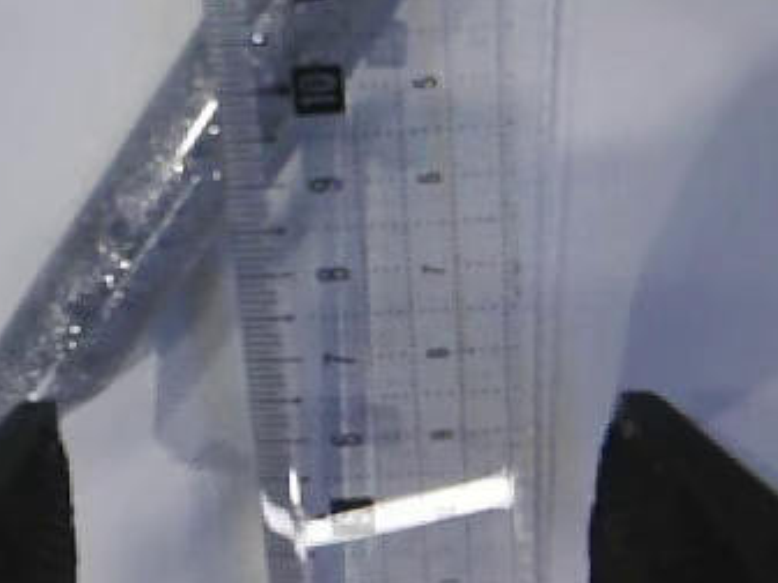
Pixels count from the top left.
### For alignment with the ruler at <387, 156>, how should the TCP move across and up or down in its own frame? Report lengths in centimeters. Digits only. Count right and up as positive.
0.7, 2.7

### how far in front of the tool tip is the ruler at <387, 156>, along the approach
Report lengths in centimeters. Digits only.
1.2

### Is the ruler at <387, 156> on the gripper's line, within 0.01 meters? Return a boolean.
false

